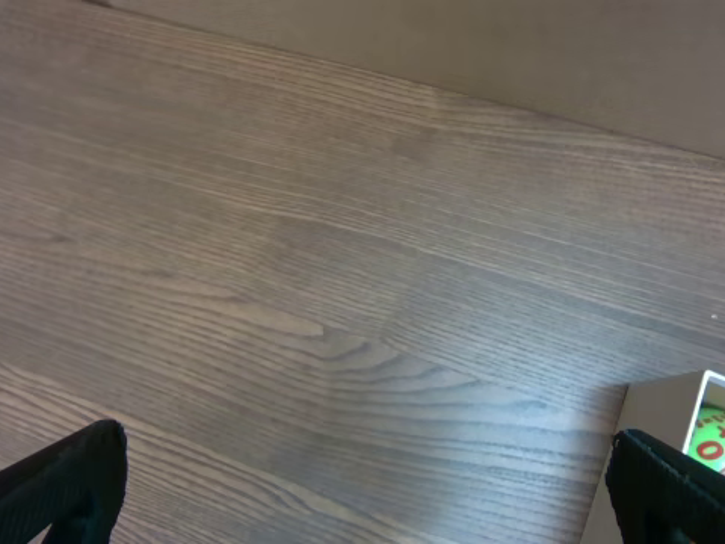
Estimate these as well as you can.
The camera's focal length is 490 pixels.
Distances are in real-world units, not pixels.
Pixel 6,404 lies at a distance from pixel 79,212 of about 17.9 cm.
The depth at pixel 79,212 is 46.8 cm.
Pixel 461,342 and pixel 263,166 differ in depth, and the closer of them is pixel 461,342.
